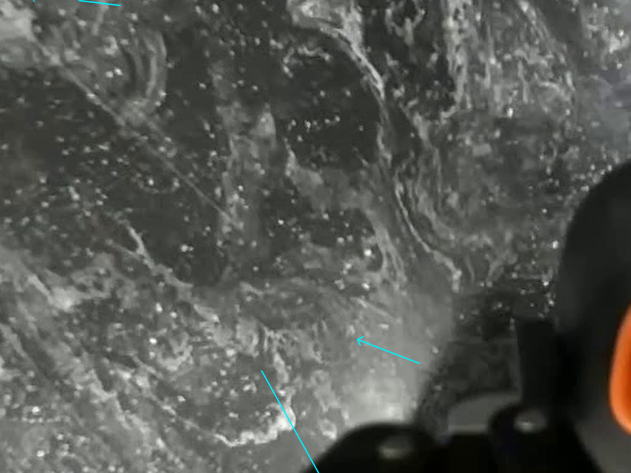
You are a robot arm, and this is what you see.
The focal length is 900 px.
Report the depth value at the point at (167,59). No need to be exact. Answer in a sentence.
It's roughly 280mm from the lens.
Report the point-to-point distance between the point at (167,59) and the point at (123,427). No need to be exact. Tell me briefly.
Just about 128mm.
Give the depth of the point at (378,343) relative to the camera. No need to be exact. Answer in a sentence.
It's roughly 297mm from the lens.
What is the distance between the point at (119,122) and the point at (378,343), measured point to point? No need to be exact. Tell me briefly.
~104mm
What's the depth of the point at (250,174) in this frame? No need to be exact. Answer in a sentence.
Its depth is about 286mm.
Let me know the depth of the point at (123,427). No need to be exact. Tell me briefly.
326mm.
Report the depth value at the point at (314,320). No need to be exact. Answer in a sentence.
I'd say 298mm.
